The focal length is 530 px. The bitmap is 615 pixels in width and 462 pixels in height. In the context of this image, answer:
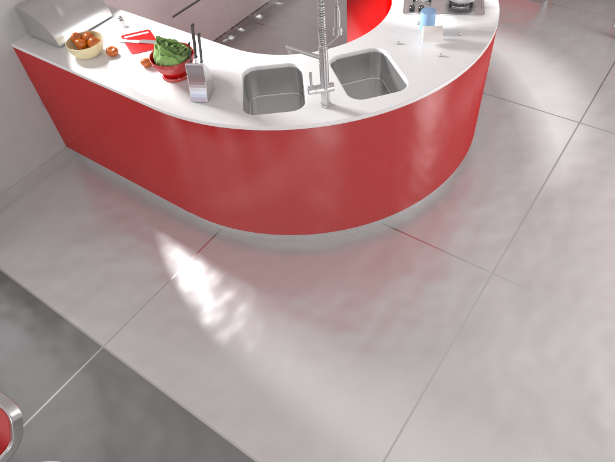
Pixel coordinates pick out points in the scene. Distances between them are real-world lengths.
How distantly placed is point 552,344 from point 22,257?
9.91 feet

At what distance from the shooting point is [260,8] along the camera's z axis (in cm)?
493

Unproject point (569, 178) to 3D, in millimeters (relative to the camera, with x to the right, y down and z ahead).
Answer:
(1641, -325, 3334)

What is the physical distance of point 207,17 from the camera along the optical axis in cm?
436

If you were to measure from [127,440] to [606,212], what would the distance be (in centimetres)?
290

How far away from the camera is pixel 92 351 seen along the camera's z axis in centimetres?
278

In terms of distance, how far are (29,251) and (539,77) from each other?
3.77m

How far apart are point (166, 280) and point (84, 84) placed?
1.17 m

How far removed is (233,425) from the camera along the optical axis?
8.12 feet

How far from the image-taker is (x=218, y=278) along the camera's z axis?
3.02 metres

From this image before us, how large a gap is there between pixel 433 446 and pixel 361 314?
28.9 inches

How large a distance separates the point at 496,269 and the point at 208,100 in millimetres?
1781

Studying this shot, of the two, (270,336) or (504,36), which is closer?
(270,336)

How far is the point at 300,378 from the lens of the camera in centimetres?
260

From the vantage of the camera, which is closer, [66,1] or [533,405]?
[533,405]

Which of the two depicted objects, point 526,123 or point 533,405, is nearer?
point 533,405

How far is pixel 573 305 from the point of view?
2.76 m

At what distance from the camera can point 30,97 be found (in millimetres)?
3375

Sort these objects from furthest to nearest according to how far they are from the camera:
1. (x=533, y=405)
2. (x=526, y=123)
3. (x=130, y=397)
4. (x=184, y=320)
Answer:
(x=526, y=123) → (x=184, y=320) → (x=130, y=397) → (x=533, y=405)

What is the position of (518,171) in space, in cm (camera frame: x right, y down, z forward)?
(135, -38, 341)

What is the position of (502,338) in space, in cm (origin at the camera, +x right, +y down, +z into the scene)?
(98, 54, 266)

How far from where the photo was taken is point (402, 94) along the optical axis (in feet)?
8.41

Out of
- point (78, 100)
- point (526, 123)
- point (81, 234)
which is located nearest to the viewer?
point (78, 100)
